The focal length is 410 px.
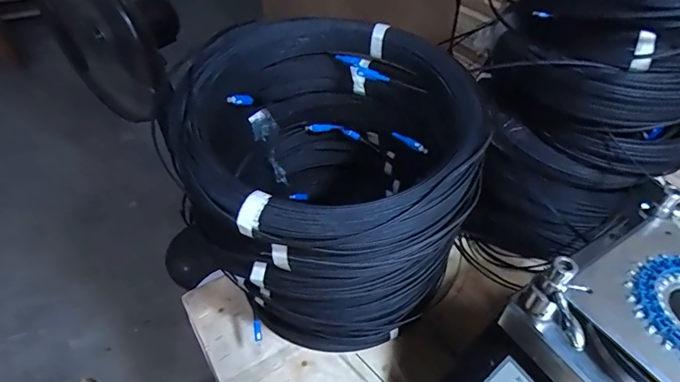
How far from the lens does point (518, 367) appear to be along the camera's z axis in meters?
0.389

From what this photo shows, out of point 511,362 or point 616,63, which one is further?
point 616,63

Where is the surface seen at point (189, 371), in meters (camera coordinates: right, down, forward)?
(-0.589, 0.709, 1.609)

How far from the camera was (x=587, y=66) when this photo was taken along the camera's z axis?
53.8 cm

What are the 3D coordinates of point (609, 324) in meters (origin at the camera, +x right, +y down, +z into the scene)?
(0.224, 0.111, 0.328)

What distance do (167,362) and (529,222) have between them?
4.900ft

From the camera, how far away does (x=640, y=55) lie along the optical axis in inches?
19.71

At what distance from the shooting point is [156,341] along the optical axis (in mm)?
1606

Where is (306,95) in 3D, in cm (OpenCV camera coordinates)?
(-4.4, -12.7, 56.0)

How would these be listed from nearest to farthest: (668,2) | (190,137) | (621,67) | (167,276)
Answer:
1. (190,137)
2. (668,2)
3. (621,67)
4. (167,276)

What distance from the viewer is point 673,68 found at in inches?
19.79

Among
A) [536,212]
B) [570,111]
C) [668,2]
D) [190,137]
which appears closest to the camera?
[190,137]

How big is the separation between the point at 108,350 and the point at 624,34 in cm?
173.1

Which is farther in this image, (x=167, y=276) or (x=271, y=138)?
(x=167, y=276)

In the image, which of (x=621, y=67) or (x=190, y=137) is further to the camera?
(x=621, y=67)

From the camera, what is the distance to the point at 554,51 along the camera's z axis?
0.556m

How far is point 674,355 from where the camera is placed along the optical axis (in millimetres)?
307

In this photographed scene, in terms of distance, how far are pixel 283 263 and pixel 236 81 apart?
0.773 ft

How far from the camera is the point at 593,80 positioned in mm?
542

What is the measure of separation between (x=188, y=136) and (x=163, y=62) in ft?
2.886

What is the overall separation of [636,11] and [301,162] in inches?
18.88

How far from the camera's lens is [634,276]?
355mm

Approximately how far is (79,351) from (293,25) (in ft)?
4.973
